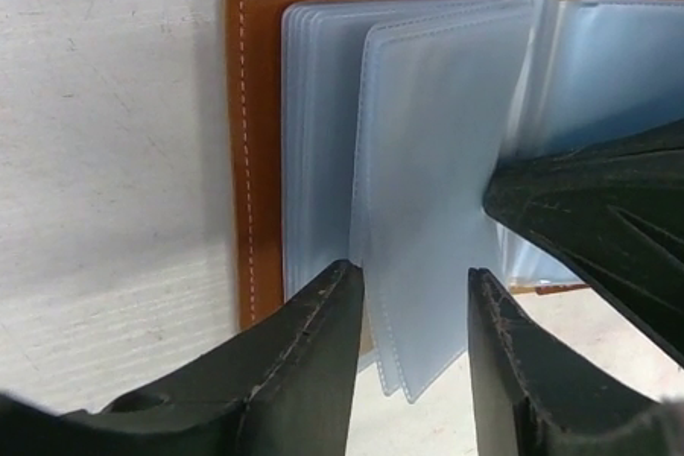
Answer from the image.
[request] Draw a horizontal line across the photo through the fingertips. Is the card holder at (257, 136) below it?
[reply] no
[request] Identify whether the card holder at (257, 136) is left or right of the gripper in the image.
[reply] left
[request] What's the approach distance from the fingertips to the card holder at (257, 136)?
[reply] 2.8 cm
